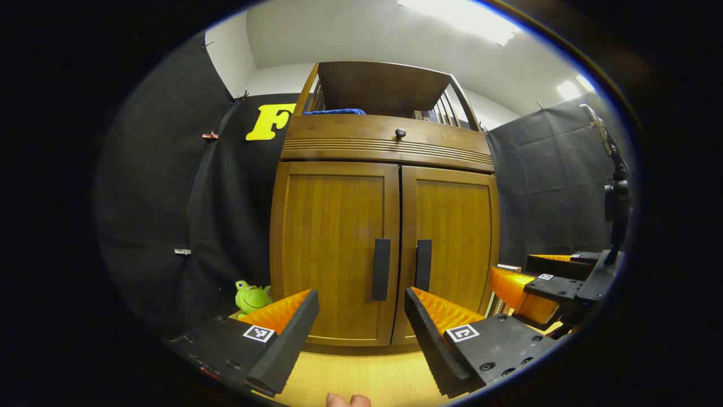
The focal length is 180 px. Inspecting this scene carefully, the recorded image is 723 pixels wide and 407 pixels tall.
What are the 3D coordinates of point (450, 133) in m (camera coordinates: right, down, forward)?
(0.248, -0.224, 0.414)

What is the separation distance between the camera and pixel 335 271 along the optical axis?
1.178 ft

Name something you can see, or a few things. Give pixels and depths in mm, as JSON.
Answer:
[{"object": "fuzzy green plush frog", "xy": [251, 297], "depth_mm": 397}]

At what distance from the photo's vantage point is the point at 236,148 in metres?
0.785

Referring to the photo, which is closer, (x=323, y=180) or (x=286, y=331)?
(x=286, y=331)

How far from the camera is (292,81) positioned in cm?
99.7

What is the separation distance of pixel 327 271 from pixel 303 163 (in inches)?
10.79

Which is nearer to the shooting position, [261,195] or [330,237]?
[330,237]

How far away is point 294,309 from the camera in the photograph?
0.339 ft

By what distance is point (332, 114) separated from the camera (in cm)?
42.0

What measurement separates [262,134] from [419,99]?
862mm

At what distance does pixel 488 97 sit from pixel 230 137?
8.199ft

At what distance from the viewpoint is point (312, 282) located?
1.155 ft

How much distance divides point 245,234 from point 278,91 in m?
1.109

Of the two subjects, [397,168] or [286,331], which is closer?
[286,331]

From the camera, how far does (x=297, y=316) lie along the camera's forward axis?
0.094 metres

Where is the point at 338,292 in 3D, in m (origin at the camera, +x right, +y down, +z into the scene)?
(-0.048, 0.215, 0.353)

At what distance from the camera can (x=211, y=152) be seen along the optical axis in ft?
2.339
